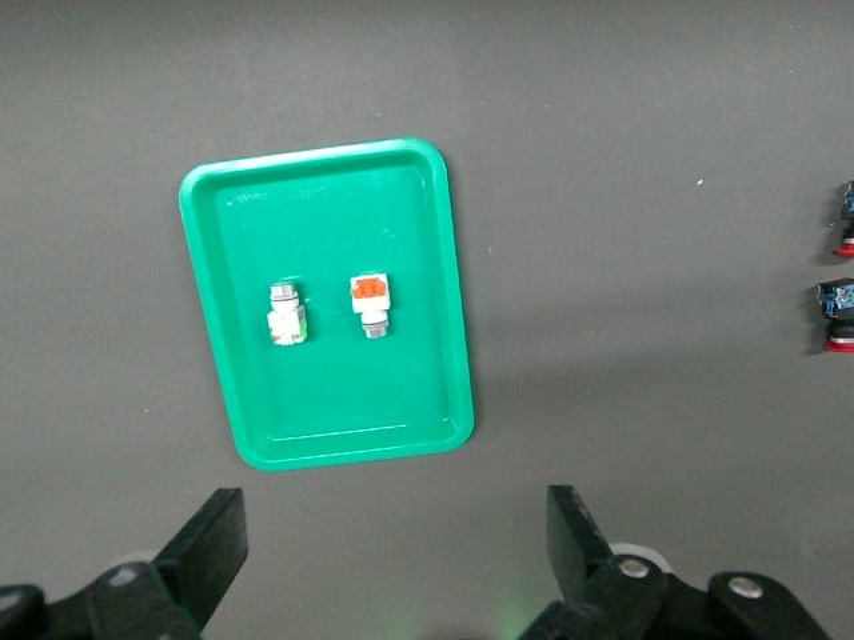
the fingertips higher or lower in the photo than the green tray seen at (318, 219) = Lower.
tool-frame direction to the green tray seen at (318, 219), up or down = Up.
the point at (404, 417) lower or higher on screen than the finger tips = Higher.
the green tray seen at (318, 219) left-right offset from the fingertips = Left: 4.2 inches.
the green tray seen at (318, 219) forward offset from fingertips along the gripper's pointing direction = 15.2 inches.
